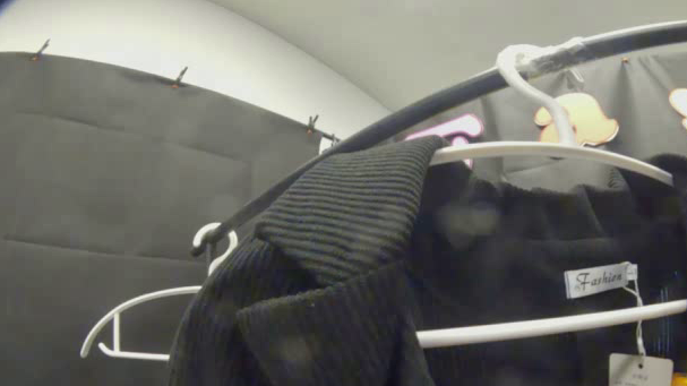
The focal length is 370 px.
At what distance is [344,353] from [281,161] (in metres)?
1.29

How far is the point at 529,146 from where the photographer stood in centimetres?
16.5

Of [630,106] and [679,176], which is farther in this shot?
[630,106]

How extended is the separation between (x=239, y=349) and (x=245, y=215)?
0.33 m

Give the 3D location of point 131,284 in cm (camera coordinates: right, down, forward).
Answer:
(-52.9, 20.8, 75.7)

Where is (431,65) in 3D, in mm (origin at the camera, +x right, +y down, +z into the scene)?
(574, -1087, 2448)

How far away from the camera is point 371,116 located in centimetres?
268.6

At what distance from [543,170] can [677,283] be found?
854 mm

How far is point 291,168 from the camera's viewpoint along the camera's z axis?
1360 millimetres

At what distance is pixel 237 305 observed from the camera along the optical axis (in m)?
0.12

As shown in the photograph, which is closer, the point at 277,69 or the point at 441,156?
the point at 441,156

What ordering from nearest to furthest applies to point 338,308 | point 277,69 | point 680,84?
point 338,308, point 680,84, point 277,69

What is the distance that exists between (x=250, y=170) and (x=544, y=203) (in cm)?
113.9

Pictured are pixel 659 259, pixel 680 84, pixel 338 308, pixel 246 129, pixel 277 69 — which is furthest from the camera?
pixel 277 69

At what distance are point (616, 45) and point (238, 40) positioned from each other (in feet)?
7.32

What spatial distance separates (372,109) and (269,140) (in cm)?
154.6

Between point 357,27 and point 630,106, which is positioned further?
point 357,27

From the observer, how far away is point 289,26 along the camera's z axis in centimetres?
228.9

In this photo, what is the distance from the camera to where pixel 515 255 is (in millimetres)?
154

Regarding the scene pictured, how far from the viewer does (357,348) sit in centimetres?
9.2

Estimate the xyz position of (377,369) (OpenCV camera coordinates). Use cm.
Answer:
(0.8, 5.7, 9.1)

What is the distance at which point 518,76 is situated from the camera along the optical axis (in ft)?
0.61

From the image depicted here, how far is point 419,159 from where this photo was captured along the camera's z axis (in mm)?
145
